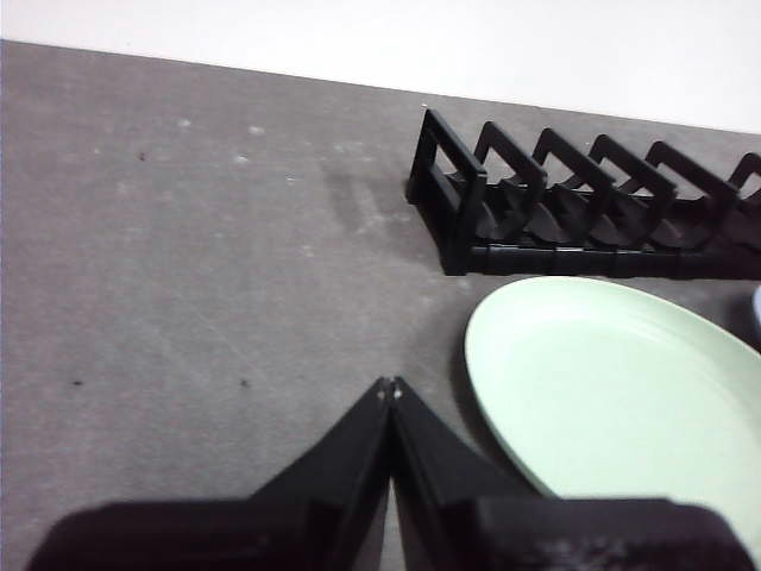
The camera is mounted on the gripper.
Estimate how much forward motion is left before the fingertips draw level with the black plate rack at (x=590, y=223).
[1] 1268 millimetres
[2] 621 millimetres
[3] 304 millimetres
3
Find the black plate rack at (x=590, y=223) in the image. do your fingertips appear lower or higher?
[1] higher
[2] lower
2
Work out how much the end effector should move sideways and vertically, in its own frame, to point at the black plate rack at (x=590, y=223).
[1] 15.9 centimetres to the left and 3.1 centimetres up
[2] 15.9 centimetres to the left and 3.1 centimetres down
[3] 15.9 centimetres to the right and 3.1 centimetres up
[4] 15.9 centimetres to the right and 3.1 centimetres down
4
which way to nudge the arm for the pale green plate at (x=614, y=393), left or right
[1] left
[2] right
2
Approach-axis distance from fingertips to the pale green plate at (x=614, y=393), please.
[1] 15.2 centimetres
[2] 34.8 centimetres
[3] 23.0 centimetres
1
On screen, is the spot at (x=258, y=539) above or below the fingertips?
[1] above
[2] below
2
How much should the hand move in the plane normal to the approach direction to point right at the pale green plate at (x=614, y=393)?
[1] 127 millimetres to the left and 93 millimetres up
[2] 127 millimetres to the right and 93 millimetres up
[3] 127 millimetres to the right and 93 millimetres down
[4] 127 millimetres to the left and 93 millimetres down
3
